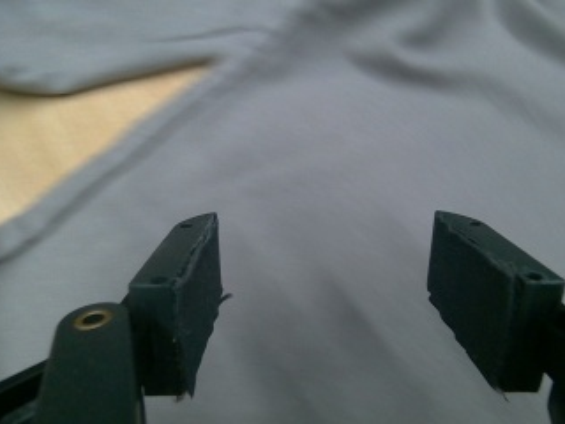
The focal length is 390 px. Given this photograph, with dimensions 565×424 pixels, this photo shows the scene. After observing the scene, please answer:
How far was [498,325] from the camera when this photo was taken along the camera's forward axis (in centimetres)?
7.1

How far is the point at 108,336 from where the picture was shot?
0.06 metres

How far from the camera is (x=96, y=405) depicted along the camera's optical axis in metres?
0.05

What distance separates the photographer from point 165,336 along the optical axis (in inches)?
2.65

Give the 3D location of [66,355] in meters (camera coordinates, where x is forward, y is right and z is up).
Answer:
(0.056, -0.031, -0.021)

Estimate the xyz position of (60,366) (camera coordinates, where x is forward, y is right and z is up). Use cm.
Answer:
(5.4, -3.1, -2.2)

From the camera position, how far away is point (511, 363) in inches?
2.76

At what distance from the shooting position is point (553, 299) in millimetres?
65

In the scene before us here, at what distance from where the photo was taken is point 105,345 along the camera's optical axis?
0.189 ft

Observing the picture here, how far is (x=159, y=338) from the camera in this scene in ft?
0.22

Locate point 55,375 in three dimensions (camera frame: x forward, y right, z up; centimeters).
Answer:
(5.3, -3.1, -2.2)

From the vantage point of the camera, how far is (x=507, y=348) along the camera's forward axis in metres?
0.07
